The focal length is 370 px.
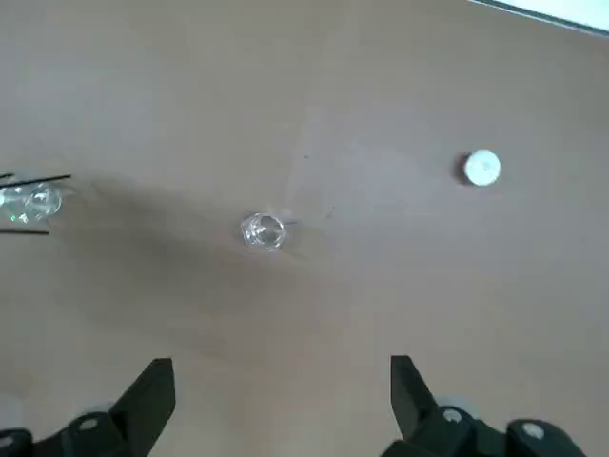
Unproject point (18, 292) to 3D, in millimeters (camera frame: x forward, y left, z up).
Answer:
(647, 509, -111)

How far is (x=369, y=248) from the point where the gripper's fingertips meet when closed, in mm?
470

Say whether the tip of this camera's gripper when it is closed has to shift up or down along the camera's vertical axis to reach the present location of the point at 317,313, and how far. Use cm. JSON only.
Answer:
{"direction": "down", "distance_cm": 8.7}

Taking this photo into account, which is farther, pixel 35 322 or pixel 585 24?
pixel 35 322

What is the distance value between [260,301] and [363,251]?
19.4 cm

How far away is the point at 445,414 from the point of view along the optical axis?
0.10m

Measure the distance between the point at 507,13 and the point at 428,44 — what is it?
127mm

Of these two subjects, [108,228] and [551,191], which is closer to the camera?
[551,191]

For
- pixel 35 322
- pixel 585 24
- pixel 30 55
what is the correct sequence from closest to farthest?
pixel 585 24 → pixel 30 55 → pixel 35 322

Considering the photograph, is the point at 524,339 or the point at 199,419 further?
the point at 199,419

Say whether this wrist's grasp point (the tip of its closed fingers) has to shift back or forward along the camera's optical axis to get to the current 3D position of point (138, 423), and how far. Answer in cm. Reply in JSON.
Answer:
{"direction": "back", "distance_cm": 4.5}

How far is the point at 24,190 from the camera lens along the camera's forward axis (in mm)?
623

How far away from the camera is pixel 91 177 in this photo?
2.035 feet

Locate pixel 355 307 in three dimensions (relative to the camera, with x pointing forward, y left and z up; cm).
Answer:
(62.2, -8.4, -13.1)

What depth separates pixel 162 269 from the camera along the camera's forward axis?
63.1cm

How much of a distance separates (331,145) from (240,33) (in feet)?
0.76

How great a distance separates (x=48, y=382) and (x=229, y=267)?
1.315 ft

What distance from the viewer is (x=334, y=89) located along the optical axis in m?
0.59

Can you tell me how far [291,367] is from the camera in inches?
25.10

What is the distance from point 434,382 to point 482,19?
23.38 inches

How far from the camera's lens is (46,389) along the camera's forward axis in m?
0.66

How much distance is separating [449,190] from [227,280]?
0.40 m

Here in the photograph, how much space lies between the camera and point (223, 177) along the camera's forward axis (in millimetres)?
610

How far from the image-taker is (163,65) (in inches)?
23.49

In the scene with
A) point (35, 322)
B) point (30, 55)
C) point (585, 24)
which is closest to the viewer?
point (585, 24)

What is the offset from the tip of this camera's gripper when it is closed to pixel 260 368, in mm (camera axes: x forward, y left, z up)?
(485, 71, -187)

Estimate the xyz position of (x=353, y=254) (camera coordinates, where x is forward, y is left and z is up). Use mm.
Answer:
(613, -79, -41)
